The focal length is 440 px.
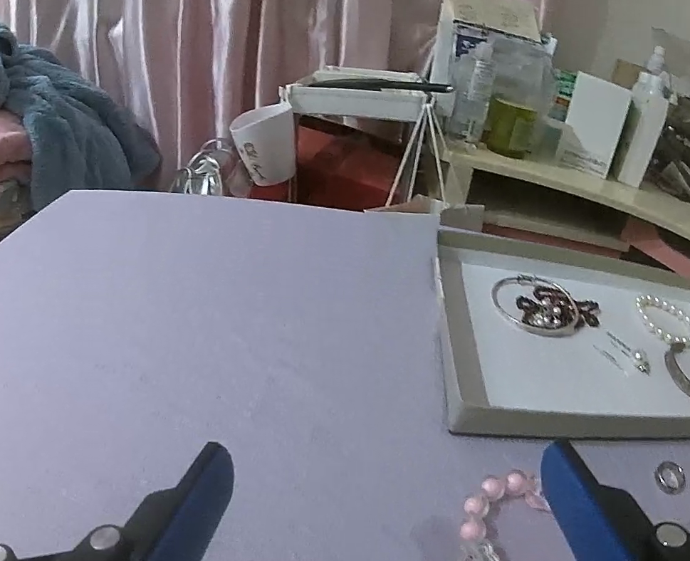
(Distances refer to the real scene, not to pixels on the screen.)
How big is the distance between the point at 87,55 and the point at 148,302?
1072mm

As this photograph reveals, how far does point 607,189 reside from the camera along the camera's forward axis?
2.234ft

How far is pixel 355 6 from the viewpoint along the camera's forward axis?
83.5 centimetres

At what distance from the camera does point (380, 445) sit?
8.47 inches

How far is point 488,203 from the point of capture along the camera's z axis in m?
0.744

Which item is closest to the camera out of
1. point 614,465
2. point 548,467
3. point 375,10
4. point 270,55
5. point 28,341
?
point 548,467

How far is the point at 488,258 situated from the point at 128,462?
12.36 inches

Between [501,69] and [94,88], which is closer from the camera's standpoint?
[501,69]

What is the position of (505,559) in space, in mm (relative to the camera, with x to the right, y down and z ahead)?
(72, 126, 160)

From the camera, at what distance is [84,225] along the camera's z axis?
0.404 metres

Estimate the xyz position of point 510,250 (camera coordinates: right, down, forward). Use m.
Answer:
(0.143, -0.028, 0.362)

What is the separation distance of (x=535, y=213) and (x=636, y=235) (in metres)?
0.207

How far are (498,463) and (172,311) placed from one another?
9.27 inches

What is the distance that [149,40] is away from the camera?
2.941ft

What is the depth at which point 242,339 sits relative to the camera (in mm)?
277

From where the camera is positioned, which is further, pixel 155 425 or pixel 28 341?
pixel 28 341

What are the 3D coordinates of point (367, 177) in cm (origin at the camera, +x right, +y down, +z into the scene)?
(3.5, -17.4, 72.6)

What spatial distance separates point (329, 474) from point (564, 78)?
0.806 meters

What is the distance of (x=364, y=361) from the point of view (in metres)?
0.266

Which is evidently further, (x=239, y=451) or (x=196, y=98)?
(x=196, y=98)

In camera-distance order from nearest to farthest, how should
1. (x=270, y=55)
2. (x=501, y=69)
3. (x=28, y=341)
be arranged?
(x=28, y=341) → (x=501, y=69) → (x=270, y=55)

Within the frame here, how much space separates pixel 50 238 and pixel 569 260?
512 mm

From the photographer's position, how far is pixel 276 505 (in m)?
0.182
